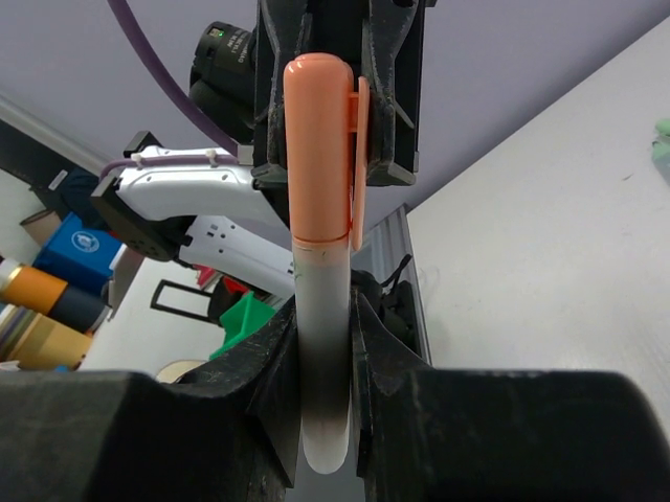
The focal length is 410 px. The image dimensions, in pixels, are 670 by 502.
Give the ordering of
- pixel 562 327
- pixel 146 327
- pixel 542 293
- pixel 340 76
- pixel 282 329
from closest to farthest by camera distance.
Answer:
pixel 340 76 < pixel 282 329 < pixel 562 327 < pixel 542 293 < pixel 146 327

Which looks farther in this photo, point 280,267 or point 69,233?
point 69,233

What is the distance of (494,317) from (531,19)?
43.4 centimetres

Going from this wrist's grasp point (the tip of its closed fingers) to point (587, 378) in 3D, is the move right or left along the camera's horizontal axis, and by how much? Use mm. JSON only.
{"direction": "right", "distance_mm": 25}

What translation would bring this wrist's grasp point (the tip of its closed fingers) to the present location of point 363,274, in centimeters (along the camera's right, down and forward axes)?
(3.3, 1.6, 40.7)

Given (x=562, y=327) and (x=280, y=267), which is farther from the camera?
(x=280, y=267)

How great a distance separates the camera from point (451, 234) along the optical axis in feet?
2.173

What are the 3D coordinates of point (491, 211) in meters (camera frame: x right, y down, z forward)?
(0.224, -0.056, 0.619)

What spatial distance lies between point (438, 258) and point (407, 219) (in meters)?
0.150

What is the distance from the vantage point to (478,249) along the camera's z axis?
59.9cm

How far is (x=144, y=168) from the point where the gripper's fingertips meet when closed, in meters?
0.322

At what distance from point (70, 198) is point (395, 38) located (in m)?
0.917

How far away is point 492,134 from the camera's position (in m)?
0.709

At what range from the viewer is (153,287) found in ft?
7.710

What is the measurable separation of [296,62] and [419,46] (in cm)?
10.8

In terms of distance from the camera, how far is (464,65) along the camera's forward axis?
2.081 ft

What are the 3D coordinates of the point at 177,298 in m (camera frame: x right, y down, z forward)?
(-0.829, 0.249, 2.052)

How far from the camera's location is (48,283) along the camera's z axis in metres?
2.323

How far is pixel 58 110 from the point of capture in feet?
2.217

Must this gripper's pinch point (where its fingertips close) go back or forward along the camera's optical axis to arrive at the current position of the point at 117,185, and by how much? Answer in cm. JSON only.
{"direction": "forward", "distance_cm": 24.6}

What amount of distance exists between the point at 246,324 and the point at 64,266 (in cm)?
212.8

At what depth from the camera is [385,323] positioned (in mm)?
564

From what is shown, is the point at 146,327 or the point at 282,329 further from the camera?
the point at 146,327

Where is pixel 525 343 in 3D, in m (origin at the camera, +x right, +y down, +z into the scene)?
(0.207, 0.108, 0.465)

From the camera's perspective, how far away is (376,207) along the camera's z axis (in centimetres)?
82.4

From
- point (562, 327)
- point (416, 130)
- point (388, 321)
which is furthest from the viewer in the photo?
point (388, 321)
